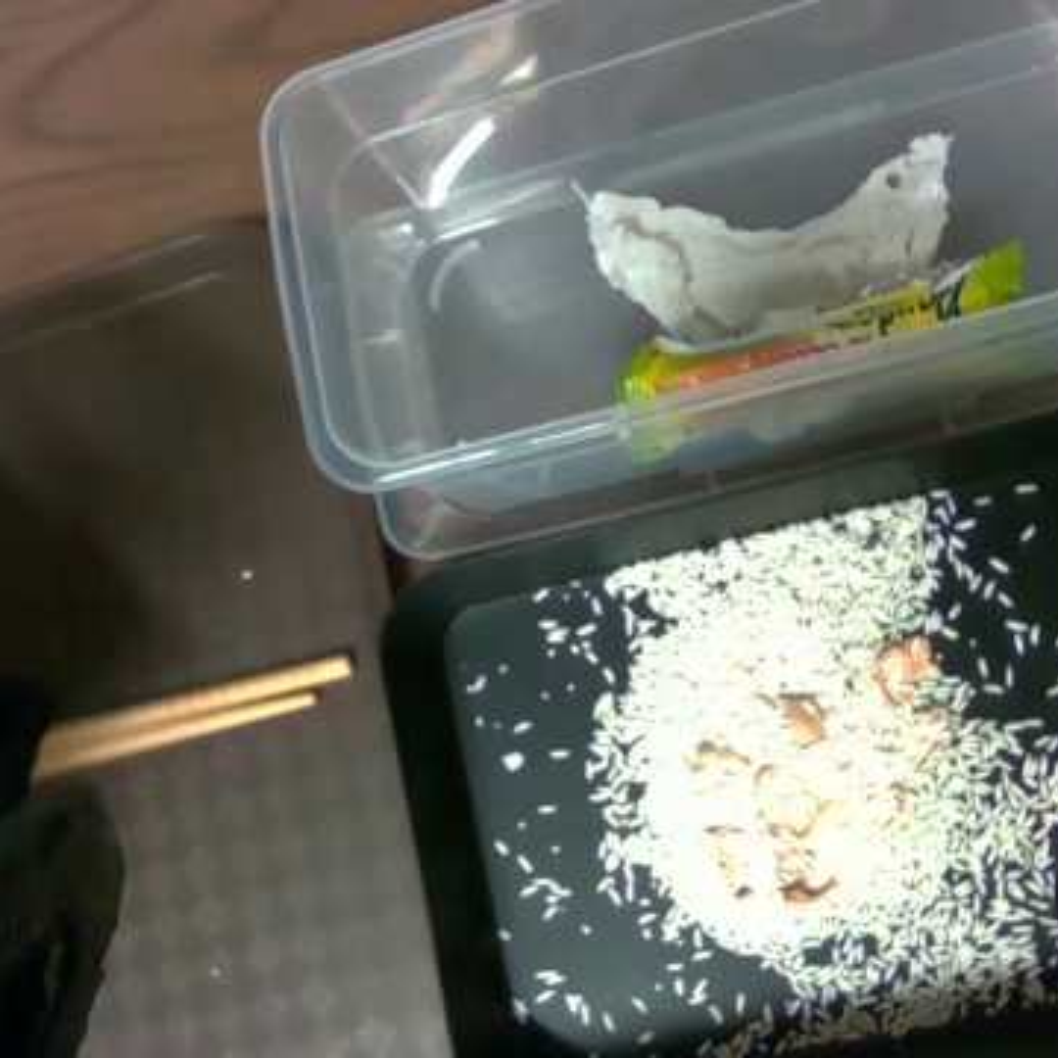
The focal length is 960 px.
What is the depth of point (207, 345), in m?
0.386
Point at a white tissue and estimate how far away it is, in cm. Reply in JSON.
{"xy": [706, 274], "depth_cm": 33.0}
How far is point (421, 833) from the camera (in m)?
0.318
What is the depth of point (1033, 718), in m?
0.314
